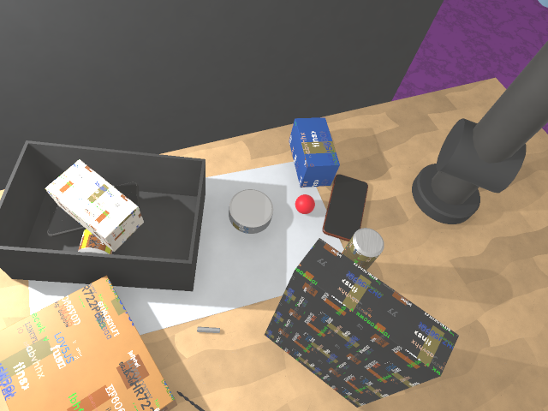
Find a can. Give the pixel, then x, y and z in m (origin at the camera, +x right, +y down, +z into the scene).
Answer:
[250,211], at (-0.045, 0.012, 0.795)

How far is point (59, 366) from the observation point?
584 millimetres

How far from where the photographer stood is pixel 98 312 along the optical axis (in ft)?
2.067

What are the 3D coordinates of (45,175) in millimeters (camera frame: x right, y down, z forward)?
(-426, -55, 782)

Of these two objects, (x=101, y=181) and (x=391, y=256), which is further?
(x=391, y=256)

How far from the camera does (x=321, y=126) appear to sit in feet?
2.896

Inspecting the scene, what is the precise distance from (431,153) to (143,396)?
79.2cm

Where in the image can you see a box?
(96, 205)

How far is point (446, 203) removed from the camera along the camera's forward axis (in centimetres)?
87.5

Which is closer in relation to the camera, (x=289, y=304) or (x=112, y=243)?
(x=289, y=304)

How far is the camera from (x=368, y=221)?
2.840ft

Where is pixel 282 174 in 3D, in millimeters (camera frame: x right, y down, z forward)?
(19, -67, 896)

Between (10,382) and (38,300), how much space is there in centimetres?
15.1

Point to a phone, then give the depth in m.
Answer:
[345,207], 0.864 m

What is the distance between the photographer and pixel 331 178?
874 mm

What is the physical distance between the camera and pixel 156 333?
68.9 centimetres

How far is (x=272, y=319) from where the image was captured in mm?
635

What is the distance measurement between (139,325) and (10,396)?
0.193 meters

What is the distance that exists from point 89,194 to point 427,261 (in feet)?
2.075

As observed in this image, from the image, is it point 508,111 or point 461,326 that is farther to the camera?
point 461,326
